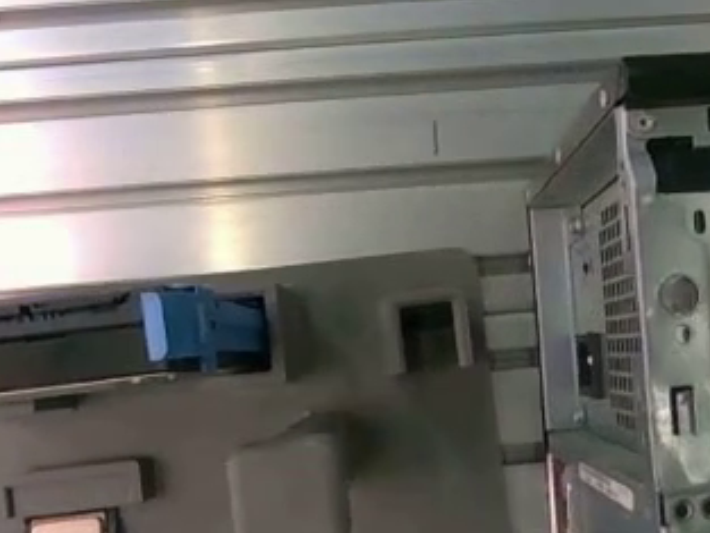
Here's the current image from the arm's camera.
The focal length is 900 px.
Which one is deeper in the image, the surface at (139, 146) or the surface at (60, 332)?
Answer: surface at (139, 146)
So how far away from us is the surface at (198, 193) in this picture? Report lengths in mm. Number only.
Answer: 389
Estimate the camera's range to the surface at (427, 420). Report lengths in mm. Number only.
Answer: 368
